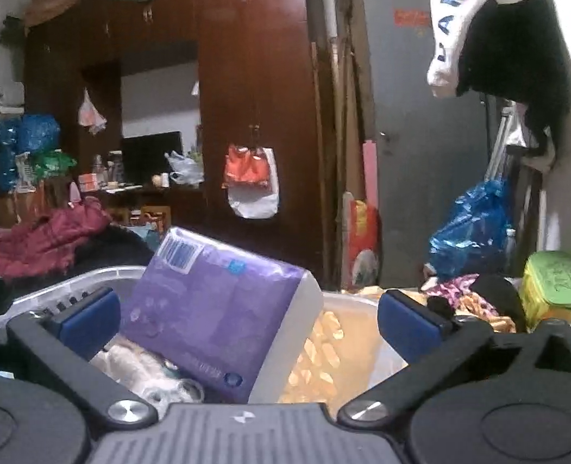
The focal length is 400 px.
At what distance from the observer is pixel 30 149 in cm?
264.7

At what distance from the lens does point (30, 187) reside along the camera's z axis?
2.65 meters

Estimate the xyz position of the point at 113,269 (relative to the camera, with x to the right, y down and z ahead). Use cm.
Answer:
(-16.9, 4.0, 37.6)

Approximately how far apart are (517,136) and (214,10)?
6.706 feet

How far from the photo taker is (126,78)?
3.19 meters

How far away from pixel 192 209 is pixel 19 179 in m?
1.49

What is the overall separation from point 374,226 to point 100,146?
89.27 inches

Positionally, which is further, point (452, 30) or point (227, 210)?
point (227, 210)

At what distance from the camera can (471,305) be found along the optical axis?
1.03 m

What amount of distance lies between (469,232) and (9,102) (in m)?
3.76

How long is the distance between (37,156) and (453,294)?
2.99 metres

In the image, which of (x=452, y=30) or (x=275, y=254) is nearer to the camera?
(x=452, y=30)

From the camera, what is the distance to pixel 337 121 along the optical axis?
8.375 feet

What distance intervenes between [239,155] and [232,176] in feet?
0.46

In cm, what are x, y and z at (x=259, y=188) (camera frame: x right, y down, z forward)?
(-15.3, -26.3, 243.1)

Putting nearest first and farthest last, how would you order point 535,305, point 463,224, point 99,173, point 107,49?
point 535,305, point 463,224, point 107,49, point 99,173

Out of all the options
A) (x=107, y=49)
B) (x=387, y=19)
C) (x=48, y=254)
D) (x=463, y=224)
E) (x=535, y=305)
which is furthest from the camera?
(x=107, y=49)

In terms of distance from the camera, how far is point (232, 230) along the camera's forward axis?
2610mm

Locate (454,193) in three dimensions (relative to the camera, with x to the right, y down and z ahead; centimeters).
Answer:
(108.8, -22.7, 243.8)

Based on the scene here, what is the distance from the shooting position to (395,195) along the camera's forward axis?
2.54 meters

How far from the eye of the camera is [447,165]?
95.10 inches

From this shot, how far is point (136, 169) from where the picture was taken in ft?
9.85

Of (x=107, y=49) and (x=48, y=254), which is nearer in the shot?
(x=48, y=254)
